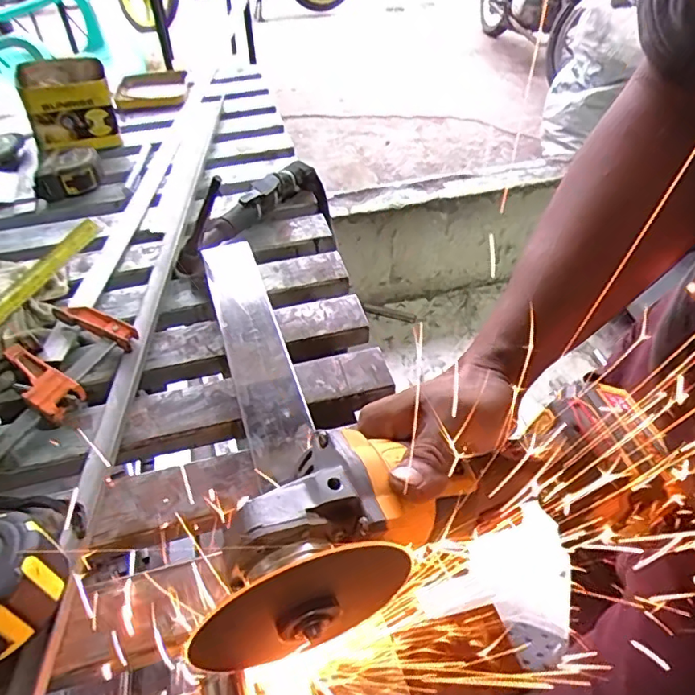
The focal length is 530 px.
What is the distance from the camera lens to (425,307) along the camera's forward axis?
1.781m

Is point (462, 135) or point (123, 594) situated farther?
point (462, 135)

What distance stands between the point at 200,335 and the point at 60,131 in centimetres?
45.4

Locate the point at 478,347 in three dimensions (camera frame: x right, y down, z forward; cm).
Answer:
(8.8, 0.0, 36.0)

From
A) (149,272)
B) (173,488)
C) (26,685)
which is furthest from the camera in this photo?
(149,272)

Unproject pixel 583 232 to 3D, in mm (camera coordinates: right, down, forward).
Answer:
(154, -75, 347)

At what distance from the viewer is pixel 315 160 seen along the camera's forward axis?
6.764 feet

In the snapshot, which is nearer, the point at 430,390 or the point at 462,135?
the point at 430,390

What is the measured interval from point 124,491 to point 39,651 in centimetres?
10.8

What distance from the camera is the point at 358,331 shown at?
505 millimetres

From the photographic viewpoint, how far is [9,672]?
0.296 meters

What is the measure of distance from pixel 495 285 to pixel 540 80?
102.9 centimetres

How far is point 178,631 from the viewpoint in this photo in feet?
1.062

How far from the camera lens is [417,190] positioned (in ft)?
5.176

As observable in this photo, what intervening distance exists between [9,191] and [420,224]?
1.143 meters

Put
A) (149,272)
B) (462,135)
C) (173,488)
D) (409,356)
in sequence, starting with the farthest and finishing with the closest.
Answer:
(462,135)
(409,356)
(149,272)
(173,488)

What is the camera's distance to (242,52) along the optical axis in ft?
7.688

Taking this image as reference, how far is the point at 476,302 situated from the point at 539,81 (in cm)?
112.6

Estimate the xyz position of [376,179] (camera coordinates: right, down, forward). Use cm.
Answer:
(9.8, -57.8, 182.1)

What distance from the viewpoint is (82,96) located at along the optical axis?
0.705 metres

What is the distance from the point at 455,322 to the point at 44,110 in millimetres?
1299

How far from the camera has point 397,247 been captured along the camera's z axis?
163.8 centimetres

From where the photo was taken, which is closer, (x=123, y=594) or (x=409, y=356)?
(x=123, y=594)
